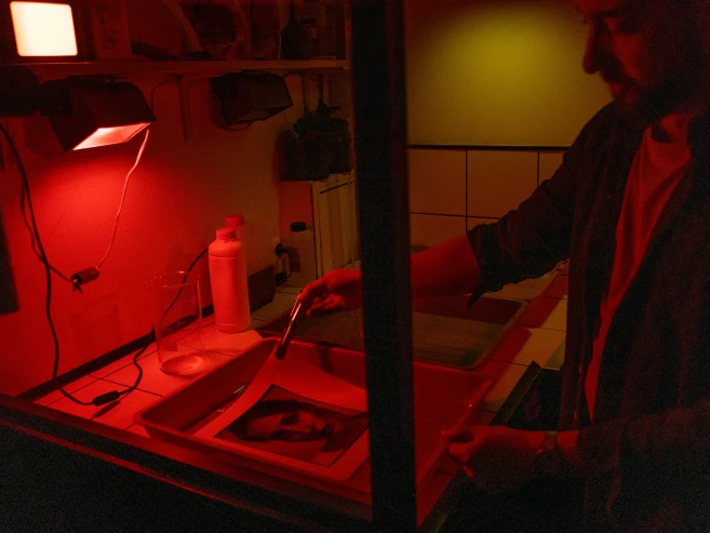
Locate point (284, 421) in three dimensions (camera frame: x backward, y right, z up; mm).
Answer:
(-1157, -120, -265)

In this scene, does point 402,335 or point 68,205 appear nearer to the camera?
point 402,335

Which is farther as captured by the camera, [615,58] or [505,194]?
[505,194]

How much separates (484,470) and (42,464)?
0.69m

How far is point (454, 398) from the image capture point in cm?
126

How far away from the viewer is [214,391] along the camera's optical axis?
50.8 inches

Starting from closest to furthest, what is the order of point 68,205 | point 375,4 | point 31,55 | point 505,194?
point 375,4, point 31,55, point 68,205, point 505,194

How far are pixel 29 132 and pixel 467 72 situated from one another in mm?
1254

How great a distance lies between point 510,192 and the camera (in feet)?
6.56

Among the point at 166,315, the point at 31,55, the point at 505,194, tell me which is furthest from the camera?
the point at 505,194

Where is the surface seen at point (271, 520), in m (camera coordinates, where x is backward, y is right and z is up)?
(-0.81, -0.10, -0.30)

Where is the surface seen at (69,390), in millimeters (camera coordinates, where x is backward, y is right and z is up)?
(-1287, -546, -238)

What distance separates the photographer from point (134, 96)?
127cm

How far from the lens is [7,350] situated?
122cm

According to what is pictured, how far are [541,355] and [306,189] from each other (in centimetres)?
85

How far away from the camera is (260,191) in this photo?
184 centimetres

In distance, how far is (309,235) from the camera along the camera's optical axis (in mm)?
1937

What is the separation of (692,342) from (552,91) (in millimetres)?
1212

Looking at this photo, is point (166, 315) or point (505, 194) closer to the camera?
point (166, 315)

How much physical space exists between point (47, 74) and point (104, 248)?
381 millimetres

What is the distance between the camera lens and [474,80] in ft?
6.54

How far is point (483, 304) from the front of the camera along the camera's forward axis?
1.72 meters

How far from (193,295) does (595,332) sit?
0.94m
